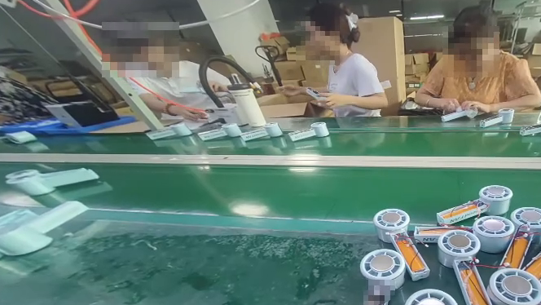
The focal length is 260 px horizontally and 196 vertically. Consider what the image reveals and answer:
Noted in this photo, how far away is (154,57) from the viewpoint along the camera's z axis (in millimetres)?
2226

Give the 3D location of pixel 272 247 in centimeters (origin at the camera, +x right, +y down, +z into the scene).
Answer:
(-1.0, 21.6, 47.3)

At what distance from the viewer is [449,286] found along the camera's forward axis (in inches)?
10.03

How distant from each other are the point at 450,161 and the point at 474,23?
0.608m

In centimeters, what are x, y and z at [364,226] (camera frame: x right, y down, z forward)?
(14.8, 16.9, 43.9)

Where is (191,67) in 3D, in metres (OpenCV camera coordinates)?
(-0.416, -0.668, 2.286)

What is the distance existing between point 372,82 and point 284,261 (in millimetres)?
1299

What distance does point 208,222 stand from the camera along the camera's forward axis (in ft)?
2.077

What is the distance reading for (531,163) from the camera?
566 millimetres

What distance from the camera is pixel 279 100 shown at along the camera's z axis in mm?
2321

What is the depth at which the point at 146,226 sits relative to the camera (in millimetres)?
694

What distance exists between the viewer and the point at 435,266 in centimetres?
30.0

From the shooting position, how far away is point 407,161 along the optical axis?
1030 millimetres

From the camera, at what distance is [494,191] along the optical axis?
14.10 inches

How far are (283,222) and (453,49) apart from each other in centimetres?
112.7

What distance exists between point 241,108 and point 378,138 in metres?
0.753
